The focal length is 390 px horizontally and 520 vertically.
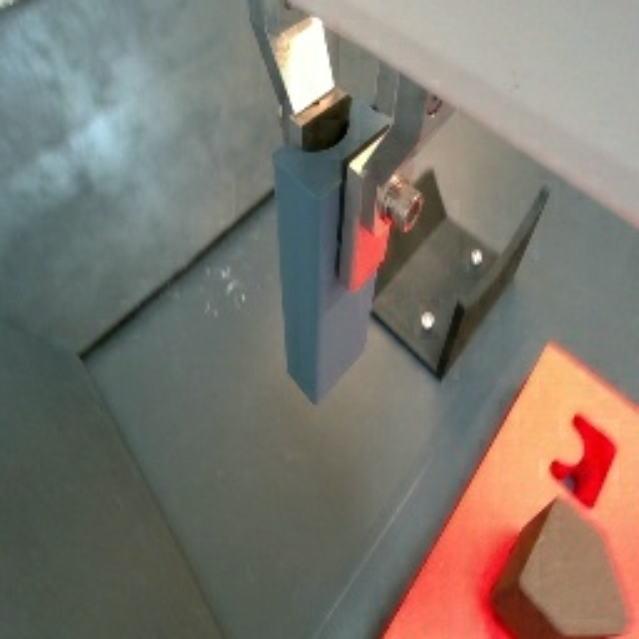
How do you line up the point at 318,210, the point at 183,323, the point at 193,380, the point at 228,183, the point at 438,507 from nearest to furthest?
the point at 318,210 → the point at 438,507 → the point at 193,380 → the point at 183,323 → the point at 228,183

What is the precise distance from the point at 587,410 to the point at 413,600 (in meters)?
0.15

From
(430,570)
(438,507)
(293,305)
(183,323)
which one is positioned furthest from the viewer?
(183,323)

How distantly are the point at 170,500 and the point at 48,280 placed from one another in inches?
6.78

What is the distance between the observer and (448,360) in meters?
0.30

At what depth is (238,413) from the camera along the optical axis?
311 mm

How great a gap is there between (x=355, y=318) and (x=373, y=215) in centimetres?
6.9

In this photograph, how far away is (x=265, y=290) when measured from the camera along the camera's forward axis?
36.5 centimetres

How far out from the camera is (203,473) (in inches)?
11.42

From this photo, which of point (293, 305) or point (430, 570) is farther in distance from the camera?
point (430, 570)

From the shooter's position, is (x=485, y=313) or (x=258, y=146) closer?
(x=485, y=313)

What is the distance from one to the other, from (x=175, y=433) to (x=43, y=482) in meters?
0.09

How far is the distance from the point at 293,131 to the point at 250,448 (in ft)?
0.69

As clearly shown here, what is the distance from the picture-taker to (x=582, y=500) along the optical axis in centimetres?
22.9

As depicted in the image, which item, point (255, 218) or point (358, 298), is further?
point (255, 218)

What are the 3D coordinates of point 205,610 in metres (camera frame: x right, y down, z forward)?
(-0.066, 0.135, 0.241)

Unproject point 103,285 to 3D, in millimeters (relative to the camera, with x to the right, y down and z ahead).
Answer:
(-181, -24, 338)

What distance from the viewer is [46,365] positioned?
11.75 inches

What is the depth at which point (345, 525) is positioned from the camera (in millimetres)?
270

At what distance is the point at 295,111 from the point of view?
0.424 feet

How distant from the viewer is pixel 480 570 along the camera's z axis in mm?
209

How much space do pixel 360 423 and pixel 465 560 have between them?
110 millimetres

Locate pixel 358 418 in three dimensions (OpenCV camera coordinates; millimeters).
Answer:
(36, 56, 305)
